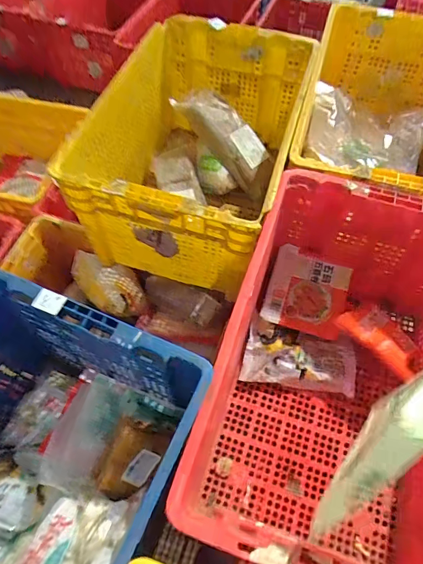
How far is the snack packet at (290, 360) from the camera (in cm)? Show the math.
Edges: (245, 347), (356, 364)
Real span ≈ 23.0 cm
Span in the image = √((356 − 245)² + (364 − 347)²) = 112 px
Focal length ≈ 400 px
Distance = focal length × real span / span in the image = 400 × 23.0 / 112 = 82.1 cm
